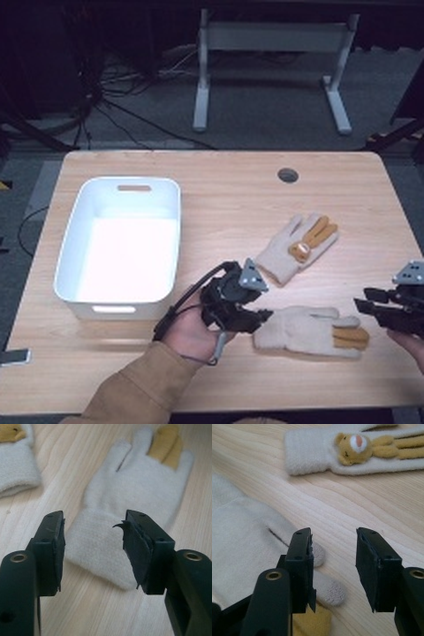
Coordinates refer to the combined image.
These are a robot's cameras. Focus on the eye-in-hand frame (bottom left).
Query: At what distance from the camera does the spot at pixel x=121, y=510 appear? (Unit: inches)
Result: 6.9 inches
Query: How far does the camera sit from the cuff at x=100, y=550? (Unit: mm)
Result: 160 millimeters
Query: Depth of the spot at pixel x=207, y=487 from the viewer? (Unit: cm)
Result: 23.4 centimeters
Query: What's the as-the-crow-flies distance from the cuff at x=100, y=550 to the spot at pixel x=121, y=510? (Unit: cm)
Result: 4.3 centimeters
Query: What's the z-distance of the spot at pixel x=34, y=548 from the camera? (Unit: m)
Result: 0.076 meters
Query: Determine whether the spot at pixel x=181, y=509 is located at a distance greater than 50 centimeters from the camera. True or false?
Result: false
